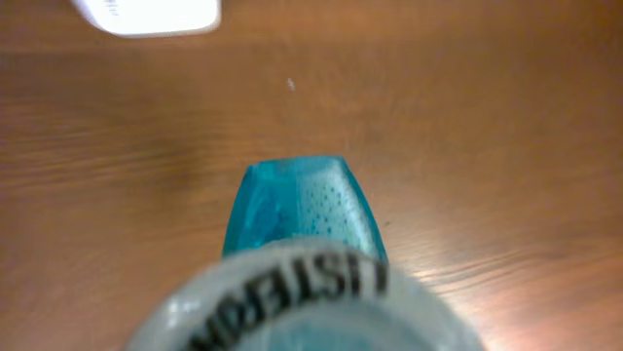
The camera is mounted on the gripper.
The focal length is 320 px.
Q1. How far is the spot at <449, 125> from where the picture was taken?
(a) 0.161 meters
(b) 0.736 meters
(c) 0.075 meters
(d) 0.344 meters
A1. (d) 0.344 meters

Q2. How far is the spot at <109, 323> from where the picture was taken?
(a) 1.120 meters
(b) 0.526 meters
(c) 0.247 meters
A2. (c) 0.247 meters

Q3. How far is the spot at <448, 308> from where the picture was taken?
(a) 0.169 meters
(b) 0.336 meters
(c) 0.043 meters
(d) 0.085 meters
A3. (b) 0.336 meters

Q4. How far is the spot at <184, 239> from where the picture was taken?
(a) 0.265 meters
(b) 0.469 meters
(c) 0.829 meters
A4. (a) 0.265 meters

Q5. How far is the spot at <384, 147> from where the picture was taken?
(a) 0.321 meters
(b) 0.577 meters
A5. (a) 0.321 meters

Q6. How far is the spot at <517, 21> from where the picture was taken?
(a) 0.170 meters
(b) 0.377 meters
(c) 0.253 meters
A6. (b) 0.377 meters

